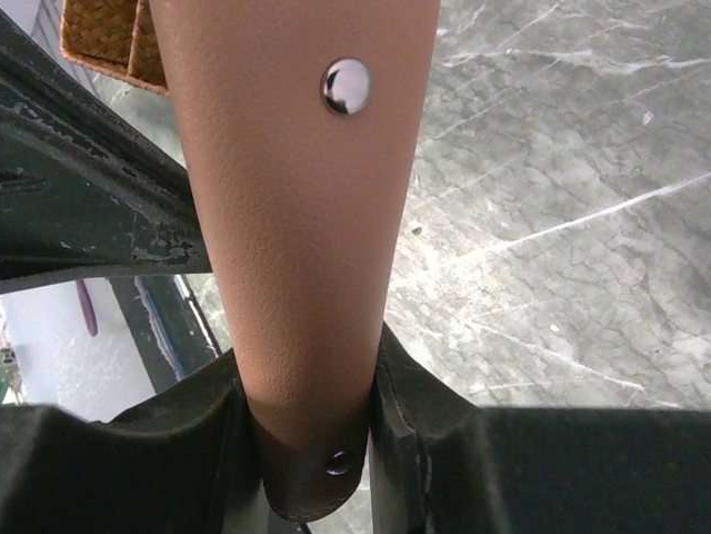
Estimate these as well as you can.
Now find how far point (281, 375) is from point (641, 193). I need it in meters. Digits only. 0.208
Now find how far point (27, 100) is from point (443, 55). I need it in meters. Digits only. 0.250
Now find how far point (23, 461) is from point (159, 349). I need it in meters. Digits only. 0.503
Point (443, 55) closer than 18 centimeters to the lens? No.
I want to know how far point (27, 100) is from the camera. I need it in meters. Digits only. 0.078
